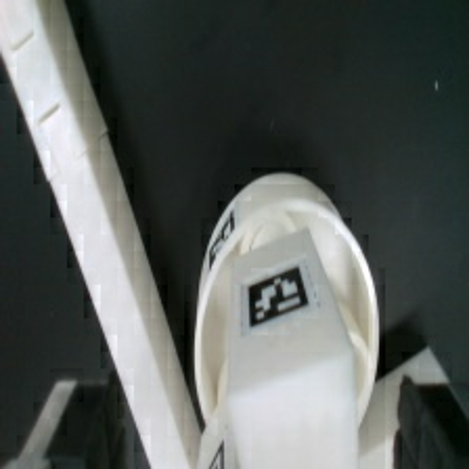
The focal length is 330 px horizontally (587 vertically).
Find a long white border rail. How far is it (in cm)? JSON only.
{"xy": [95, 210], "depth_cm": 16.3}
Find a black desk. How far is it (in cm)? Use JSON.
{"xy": [377, 105], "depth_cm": 18.9}
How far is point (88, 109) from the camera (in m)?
0.171
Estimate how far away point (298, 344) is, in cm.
9.7
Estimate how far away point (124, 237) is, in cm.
17.7
